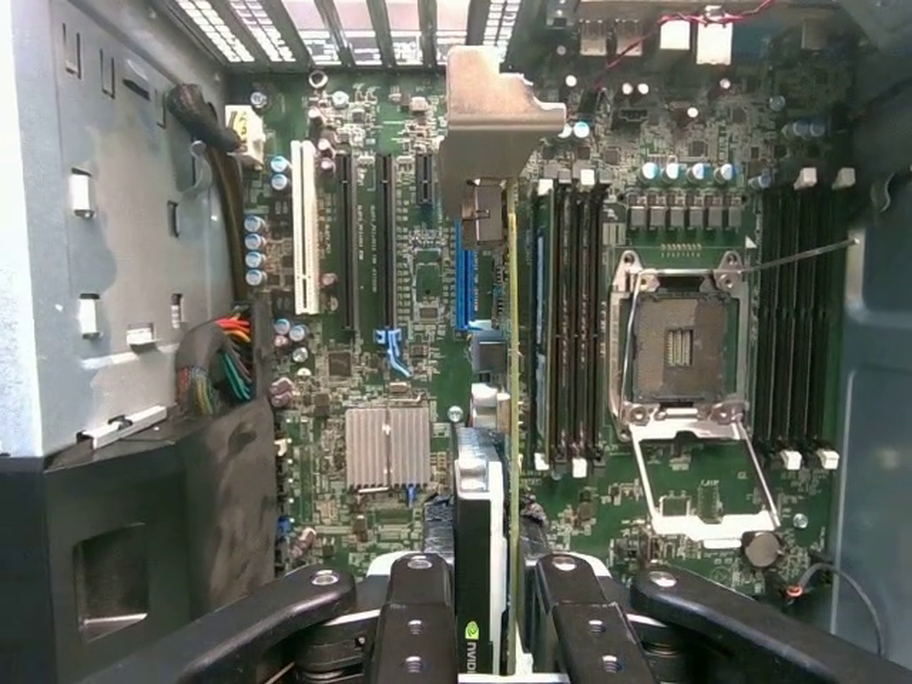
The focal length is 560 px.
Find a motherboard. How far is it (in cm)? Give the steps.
Location: (688, 174)
Edges: (275, 335), (839, 311)
Span in pixels = sqrt((839 - 275)^2 + (335 - 311)^2) = 565 px
Real span: about 30.4 cm
Depth = focal length * real span / span in pixels = 560 * 30.4 / 565 = 30.1 cm
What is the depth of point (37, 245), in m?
0.15
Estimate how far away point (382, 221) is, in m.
0.29
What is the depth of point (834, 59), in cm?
29.1
